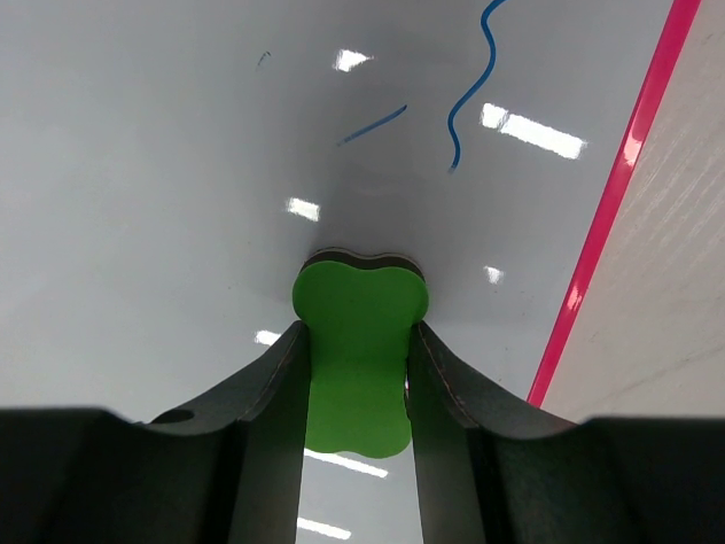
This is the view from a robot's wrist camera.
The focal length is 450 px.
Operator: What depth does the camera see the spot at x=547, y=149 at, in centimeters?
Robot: 12.9
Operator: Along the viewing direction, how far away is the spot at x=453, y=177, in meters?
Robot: 0.135
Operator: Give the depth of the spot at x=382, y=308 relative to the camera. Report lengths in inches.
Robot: 5.4
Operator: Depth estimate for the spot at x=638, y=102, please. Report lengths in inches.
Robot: 4.8
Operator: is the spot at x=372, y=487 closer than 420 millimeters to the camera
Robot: yes
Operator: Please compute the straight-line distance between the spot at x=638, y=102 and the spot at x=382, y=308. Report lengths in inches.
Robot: 3.6
